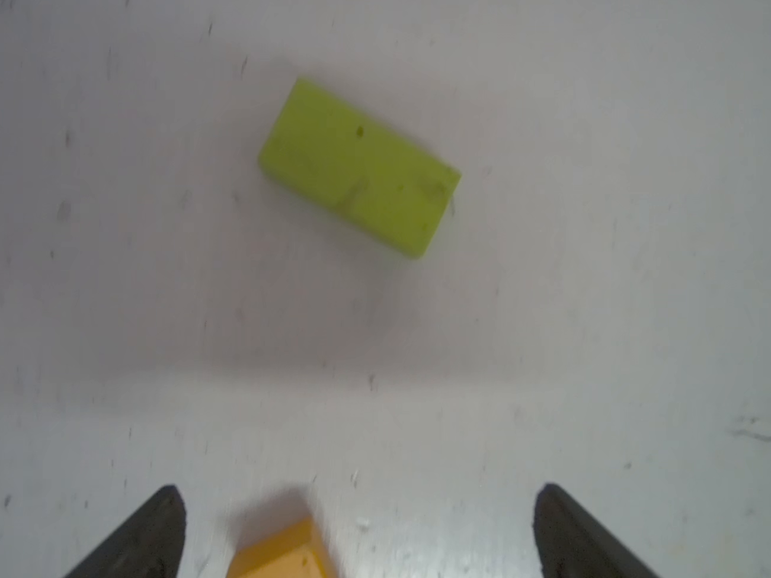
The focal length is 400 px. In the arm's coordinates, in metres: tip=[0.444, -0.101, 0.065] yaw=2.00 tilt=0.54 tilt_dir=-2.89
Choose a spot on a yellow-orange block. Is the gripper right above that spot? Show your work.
Yellow-orange block: at (281, 570)
Where the gripper would land: (328, 432)
Offset right in the picture ≈ -0.016 m
Offset up in the picture ≈ -0.037 m
Picture right, in the arm's axes = (cos(yaw), sin(yaw)) = (cos(2.00), sin(2.00)) = (-0.416, 0.909)
Picture up, in the arm's axes = (-sin(yaw), cos(yaw)) = (-0.909, -0.416)
Move = offset right × picture right + offset up × picture up = -0.016 × (-0.416, 0.909) + (-0.037) × (-0.909, -0.416) = (0.040, 0.001) m
Goal = tip + move = (0.444, -0.101) + (0.040, 0.001) = (0.484, -0.100) m
Distance to move = √(0.040² + 0.001²) = 0.040 m
Lined up (within 0.02 m)? 0.040 ≥ 0.02, so no
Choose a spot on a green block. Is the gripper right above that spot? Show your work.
Green block: at (333, 153)
Where the gripper would land: (328, 432)
Offset right in the picture ≈ 0.001 m
Offset up in the picture ≈ 0.086 m
Picture right, in the arm's axes = (cos(yaw), sin(yaw)) = (cos(2.00), sin(2.00)) = (-0.416, 0.909)
Picture up, in the arm's axes = (-sin(yaw), cos(yaw)) = (-0.909, -0.416)
Move = offset right × picture right + offset up × picture up = 0.001 × (-0.416, 0.909) + 0.086 × (-0.909, -0.416) = (-0.079, -0.035) m
Goal = tip + move = (0.444, -0.101) + (-0.079, -0.035) = (0.365, -0.136) m
Distance to move = √((-0.079)² + (-0.035)²) = 0.086 m
Lined up (within 0.02 m)? 0.086 ≥ 0.02, so no
